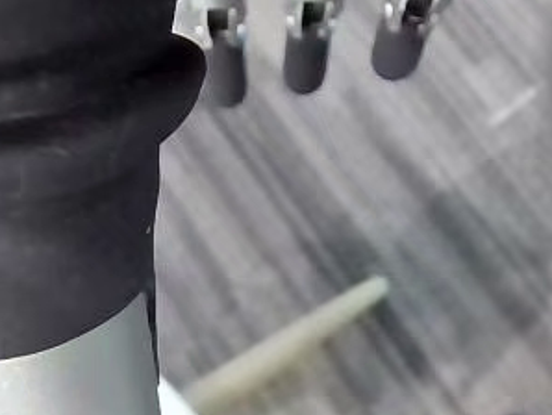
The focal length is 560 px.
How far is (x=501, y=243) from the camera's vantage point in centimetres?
68.6

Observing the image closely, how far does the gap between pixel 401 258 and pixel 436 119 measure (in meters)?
0.18

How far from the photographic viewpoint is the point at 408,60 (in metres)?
0.18

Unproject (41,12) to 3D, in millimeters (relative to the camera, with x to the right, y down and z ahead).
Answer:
(-20, -17, 47)

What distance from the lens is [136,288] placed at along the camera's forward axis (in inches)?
3.03

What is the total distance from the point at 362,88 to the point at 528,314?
348 millimetres

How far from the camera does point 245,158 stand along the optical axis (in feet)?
2.53

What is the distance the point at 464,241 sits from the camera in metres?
0.70

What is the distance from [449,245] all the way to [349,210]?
134 millimetres

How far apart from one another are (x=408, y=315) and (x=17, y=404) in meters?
0.70

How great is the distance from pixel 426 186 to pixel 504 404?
284 mm

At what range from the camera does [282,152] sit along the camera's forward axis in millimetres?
757

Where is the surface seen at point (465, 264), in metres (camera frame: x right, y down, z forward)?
(0.239, 0.069, 0.701)

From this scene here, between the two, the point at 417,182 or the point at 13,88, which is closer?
the point at 13,88

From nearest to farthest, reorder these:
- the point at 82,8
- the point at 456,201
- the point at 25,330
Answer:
the point at 82,8
the point at 25,330
the point at 456,201

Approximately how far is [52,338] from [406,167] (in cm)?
67.1

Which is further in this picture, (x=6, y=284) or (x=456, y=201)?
(x=456, y=201)

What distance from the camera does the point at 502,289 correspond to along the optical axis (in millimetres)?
691

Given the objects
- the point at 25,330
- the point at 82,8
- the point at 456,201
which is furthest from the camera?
the point at 456,201

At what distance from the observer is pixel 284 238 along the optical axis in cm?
77.0

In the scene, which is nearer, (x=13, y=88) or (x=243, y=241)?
(x=13, y=88)

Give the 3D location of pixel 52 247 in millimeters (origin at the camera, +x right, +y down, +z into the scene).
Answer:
(-24, 4, 64)

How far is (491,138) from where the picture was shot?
26.46 inches
